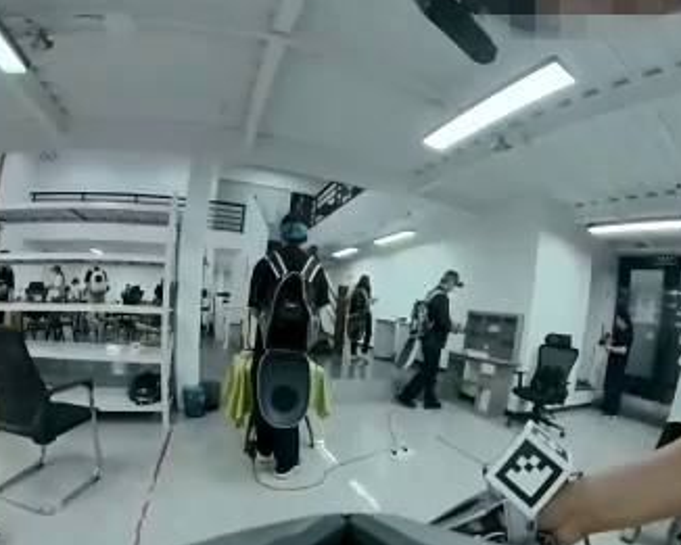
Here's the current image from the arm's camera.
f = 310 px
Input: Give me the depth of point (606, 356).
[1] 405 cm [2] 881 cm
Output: 1
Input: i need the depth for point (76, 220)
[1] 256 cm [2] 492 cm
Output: 1
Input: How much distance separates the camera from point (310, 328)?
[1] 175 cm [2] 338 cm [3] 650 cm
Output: 1
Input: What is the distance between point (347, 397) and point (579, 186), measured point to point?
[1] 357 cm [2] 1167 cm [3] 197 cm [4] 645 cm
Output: 1
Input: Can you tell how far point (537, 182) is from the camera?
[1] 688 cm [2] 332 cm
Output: 2
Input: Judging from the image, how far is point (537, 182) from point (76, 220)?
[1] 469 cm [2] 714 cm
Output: 1
